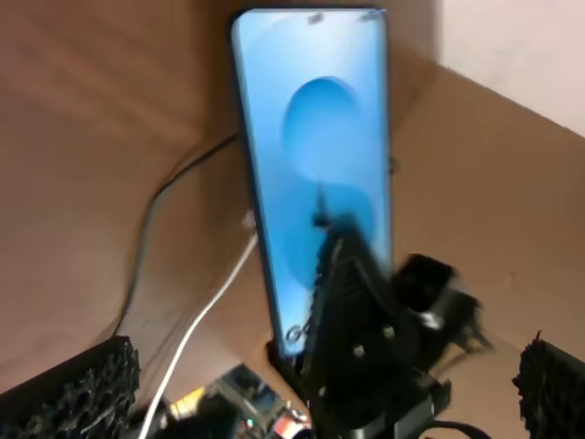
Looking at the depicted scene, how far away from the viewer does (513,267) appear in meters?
0.740

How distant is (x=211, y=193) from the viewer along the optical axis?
403mm

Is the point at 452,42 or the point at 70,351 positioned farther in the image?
the point at 452,42

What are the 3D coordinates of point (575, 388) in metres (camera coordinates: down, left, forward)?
(0.032, -0.054, 0.069)

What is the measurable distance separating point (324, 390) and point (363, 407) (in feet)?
0.067

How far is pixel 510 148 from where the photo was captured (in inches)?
29.64

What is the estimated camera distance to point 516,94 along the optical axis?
72.6 centimetres

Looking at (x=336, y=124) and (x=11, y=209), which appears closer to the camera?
(x=336, y=124)

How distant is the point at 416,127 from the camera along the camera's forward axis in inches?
32.90

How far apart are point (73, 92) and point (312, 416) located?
21.3 centimetres

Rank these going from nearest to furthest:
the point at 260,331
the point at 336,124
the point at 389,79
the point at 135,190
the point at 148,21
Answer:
1. the point at 336,124
2. the point at 148,21
3. the point at 135,190
4. the point at 389,79
5. the point at 260,331

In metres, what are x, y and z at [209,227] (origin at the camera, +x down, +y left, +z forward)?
(0.009, 0.088, 0.438)

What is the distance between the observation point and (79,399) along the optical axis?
79mm

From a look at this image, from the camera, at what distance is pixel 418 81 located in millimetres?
770

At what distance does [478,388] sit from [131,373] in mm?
834

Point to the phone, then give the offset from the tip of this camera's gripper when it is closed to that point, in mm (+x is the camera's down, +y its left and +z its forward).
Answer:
(312, 159), offset (-61, -1, 86)

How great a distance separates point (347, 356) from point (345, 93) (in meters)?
0.126

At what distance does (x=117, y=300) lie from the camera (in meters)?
0.376
